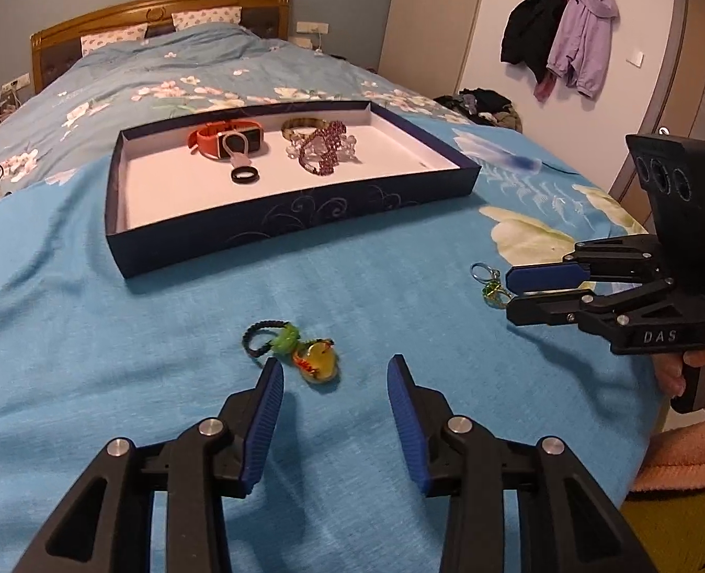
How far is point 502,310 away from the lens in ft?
0.62

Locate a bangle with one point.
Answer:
[297, 128]

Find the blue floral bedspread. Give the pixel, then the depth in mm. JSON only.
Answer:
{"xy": [121, 364], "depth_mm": 120}

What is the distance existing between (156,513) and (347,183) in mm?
204

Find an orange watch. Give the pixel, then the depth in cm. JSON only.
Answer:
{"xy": [213, 142], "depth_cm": 24.4}

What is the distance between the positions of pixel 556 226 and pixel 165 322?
353 mm

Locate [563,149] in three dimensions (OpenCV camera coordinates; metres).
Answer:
(1.125, -0.713, 1.325)

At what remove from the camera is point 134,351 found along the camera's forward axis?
0.13 metres

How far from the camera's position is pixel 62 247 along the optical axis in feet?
0.51

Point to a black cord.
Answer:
[260,326]

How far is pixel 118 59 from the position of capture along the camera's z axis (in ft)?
3.36

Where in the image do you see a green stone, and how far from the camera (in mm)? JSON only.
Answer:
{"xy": [493, 293], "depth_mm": 198}

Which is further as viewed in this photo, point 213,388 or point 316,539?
point 213,388

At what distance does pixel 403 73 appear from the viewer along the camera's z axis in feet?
6.89

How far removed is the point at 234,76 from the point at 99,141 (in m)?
0.69

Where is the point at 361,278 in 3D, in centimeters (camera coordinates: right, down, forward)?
(0.5, -0.4, 18.8)

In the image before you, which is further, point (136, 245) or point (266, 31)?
point (266, 31)

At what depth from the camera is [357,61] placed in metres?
2.20

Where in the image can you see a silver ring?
(479,271)

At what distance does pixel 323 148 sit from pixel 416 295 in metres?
0.17

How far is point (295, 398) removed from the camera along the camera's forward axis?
0.13 metres

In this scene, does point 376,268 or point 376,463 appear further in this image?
point 376,268

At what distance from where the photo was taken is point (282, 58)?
114.0 cm
